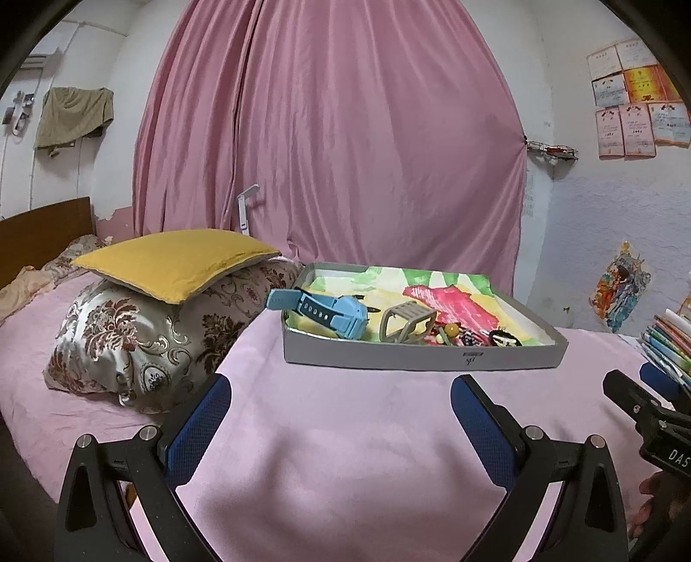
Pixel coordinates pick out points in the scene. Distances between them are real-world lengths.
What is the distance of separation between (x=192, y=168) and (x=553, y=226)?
85.00 inches

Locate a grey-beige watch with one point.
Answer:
(408, 322)

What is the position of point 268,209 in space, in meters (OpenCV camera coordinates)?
(-0.403, -0.506, 1.373)

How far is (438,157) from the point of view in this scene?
111.8 centimetres

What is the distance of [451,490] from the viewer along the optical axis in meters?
0.12

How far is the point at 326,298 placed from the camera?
0.29 metres

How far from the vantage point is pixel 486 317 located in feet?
1.25

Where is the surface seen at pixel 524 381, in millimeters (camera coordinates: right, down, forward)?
(200, 87, 230)

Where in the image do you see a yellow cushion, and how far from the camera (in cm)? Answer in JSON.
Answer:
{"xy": [173, 264], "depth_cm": 45.6}

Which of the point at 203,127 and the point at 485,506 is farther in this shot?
the point at 203,127

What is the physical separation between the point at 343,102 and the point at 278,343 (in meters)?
1.32

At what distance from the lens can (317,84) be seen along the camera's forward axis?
1048mm

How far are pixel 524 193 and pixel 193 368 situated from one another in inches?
66.01

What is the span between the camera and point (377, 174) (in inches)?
47.29

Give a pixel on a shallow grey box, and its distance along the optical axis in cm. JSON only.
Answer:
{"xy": [389, 360], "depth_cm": 23.5}

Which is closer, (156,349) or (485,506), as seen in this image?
(485,506)

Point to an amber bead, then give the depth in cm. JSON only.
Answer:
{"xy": [452, 330], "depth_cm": 28.3}

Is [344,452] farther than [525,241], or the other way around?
[525,241]

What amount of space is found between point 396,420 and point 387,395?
0.03m

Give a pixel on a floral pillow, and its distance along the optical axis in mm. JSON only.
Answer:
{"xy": [143, 342], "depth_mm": 383}

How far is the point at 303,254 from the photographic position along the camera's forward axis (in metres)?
1.43

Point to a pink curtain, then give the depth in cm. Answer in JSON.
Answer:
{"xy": [328, 130], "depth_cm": 114.8}

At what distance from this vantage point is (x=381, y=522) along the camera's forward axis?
107 millimetres
